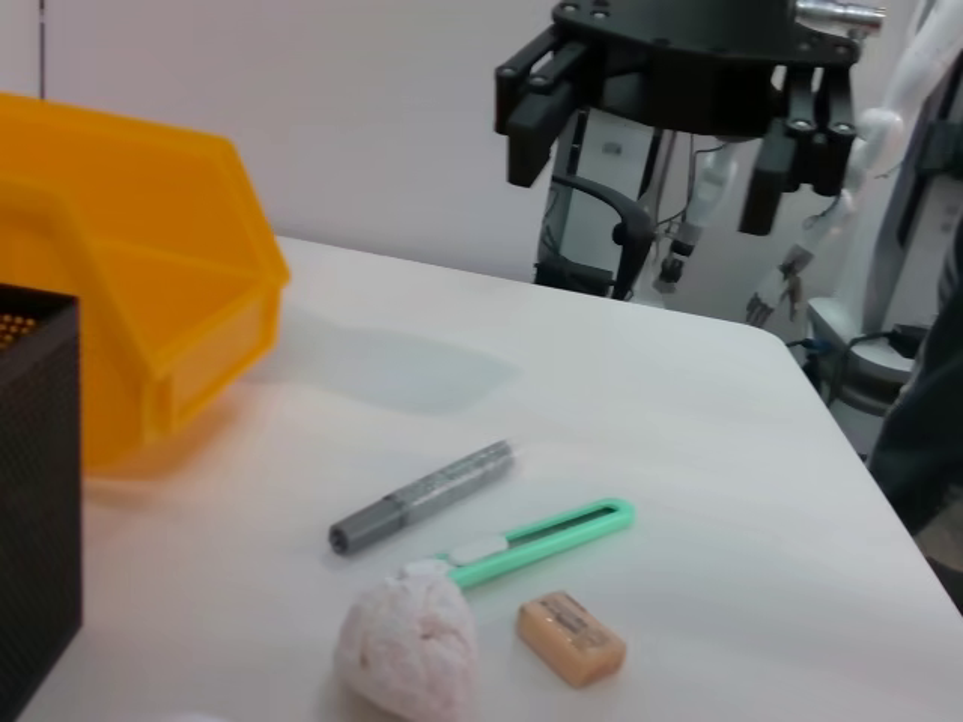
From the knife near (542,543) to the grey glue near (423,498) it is 0.05 m.
